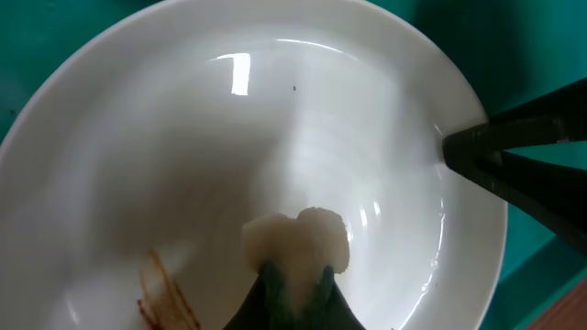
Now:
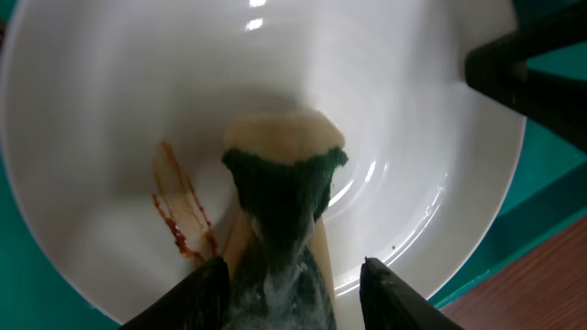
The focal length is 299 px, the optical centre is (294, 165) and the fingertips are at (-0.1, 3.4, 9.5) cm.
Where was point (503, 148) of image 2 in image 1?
[491, 222]
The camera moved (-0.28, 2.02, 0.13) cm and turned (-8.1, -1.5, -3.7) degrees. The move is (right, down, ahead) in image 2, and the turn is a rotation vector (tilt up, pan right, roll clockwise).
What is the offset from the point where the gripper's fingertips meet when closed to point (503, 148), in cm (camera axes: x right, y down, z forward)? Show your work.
Same point in image 1: (491, 222)
Lens distortion: small
Corrected for the turn = (491, 222) rotated by (8.1, 1.5, 3.7) degrees = (496, 192)
Shift in y = 192 − 148 = 44 px
Pixels from centre = 192 − 165 = 27 px
Depth = (focal length × move down − pixels from centre × move ahead) / shift = (299 × 2.02 − 27 × 0.13) / 44 = (603.98 − 3.51) / 44 = 600.47 / 44 = 13.6 cm
Right of the camera ≈ 9.7 cm
Down from the camera ≈ -0.8 cm
From the fingertips = (right, down, depth) − fingertips = (9.7, -0.8, 13.6) − (-0.1, 3.4, 9.5) = (9.8, -4.2, 4.1) cm
Would the fingertips close on that exact spot? no
